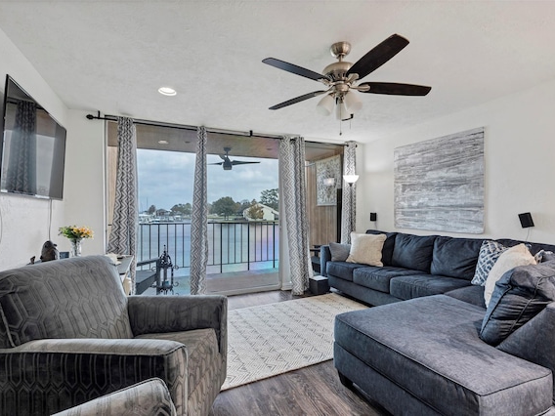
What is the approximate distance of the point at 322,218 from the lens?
18.6ft

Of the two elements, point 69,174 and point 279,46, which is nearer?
point 279,46

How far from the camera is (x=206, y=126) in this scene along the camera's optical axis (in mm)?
4131

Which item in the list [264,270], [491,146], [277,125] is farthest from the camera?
[264,270]

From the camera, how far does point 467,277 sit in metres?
3.04

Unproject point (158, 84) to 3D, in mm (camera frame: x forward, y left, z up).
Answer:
(2760, 1105, 1154)

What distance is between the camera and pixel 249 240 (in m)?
5.50

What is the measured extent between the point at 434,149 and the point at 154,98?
3.47 meters

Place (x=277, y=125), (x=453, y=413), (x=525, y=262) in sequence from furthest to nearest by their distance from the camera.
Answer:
(x=277, y=125) → (x=525, y=262) → (x=453, y=413)

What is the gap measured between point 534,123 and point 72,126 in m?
4.96

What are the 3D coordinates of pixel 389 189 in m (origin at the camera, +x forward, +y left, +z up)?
(4.64, -1.79, 0.29)

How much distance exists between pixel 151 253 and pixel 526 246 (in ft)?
15.5

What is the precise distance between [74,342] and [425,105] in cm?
370

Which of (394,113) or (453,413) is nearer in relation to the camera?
(453,413)

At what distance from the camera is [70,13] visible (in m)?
1.78

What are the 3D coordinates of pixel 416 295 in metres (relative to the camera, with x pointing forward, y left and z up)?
(2.94, -1.42, -0.89)

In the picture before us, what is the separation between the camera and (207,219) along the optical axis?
416cm

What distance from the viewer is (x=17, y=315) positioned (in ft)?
3.92

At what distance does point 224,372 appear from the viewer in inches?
72.2

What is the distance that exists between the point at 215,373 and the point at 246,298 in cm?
255

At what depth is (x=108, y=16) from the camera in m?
1.80

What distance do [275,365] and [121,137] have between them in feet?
10.3

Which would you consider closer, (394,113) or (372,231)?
(394,113)
